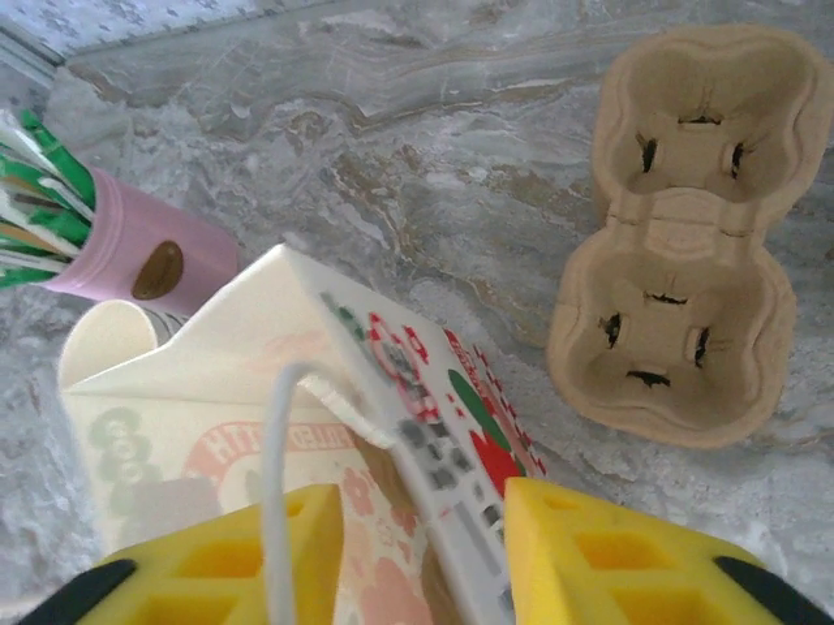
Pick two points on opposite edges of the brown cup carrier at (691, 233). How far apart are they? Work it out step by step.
Physical size: about 21.4 cm
Opposite edges: (651, 438), (733, 25)
Apparent size = sqrt((733 - 651)^2 + (438 - 25)^2) = 421 px
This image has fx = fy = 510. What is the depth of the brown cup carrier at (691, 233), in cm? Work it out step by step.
Depth = focal length * physical size / apparent size = 510 * 21.4 / 421 = 25.9 cm
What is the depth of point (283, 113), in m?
0.536
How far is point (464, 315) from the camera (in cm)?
42.3
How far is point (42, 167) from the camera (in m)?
0.351
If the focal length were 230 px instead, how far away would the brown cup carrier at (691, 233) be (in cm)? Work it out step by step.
Depth = focal length * physical size / apparent size = 230 * 21.4 / 421 = 11.7 cm
